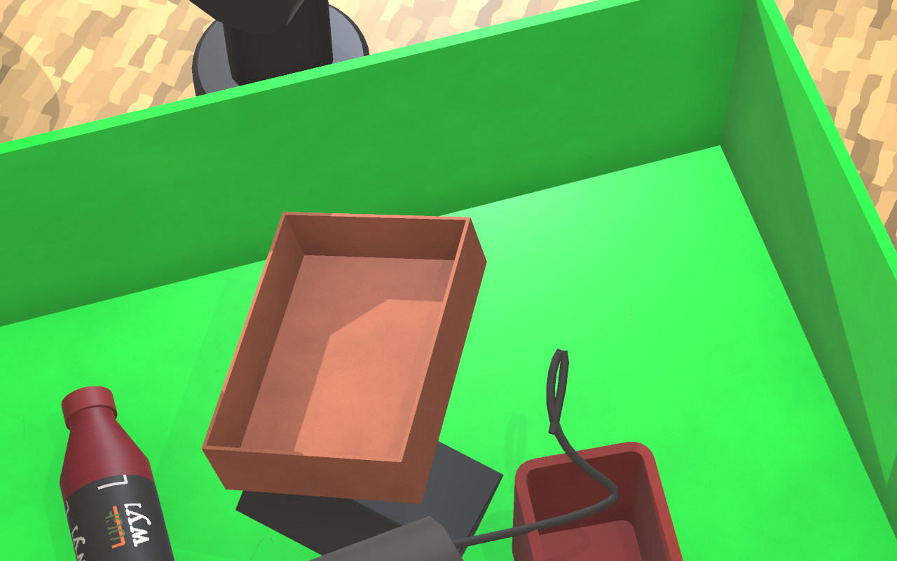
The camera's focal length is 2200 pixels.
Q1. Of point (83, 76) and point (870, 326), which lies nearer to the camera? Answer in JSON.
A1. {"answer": "point (870, 326)"}

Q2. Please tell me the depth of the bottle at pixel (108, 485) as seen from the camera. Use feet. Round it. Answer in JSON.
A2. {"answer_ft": 4}

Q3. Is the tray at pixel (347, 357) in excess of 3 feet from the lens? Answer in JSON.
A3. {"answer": true}

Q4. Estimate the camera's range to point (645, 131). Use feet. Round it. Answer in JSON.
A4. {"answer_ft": 4}

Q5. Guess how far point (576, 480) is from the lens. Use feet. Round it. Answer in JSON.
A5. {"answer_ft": 4}

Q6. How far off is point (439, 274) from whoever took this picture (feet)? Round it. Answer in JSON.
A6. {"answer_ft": 4}

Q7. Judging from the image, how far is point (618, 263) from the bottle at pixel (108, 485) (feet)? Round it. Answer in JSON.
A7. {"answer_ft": 1}

